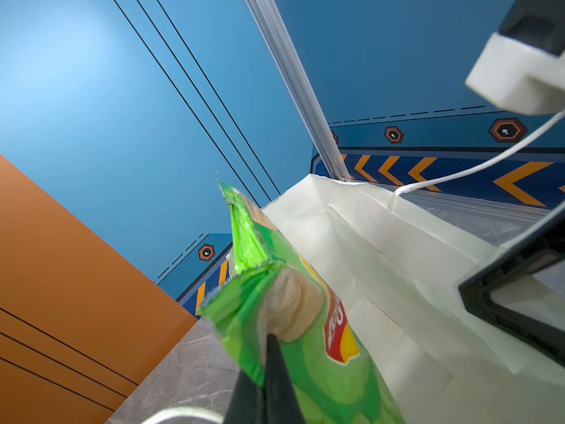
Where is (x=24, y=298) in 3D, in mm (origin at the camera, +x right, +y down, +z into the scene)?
(-512, 160, 447)

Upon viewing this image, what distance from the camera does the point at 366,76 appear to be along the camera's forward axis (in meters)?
0.530

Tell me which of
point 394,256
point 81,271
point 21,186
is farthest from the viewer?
point 81,271

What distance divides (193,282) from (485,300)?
0.620 metres

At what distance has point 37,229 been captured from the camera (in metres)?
0.437

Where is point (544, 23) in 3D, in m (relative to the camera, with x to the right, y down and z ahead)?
(0.093, -0.063, 0.095)

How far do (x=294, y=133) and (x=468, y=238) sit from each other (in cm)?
61.4

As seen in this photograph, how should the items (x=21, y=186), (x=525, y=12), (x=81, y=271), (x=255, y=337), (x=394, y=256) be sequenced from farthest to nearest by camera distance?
(x=81, y=271)
(x=21, y=186)
(x=394, y=256)
(x=525, y=12)
(x=255, y=337)

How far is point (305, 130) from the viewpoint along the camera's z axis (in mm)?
737

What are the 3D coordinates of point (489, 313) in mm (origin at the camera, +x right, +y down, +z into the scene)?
(108, 50, 138)

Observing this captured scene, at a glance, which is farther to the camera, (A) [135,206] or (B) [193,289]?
(B) [193,289]

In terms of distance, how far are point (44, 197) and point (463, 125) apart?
0.789 m

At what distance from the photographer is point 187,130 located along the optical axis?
55.6cm

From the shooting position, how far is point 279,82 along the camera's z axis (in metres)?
0.658

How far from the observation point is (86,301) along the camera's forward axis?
0.507 metres

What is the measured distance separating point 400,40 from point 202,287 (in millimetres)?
668

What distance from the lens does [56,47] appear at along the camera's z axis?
40.4 cm

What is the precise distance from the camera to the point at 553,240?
103 mm

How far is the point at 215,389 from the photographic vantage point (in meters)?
0.475

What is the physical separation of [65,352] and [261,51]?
0.800m

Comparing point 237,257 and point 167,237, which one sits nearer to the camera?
point 237,257

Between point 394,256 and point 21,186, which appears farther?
point 21,186

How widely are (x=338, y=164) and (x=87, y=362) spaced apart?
81.6 centimetres
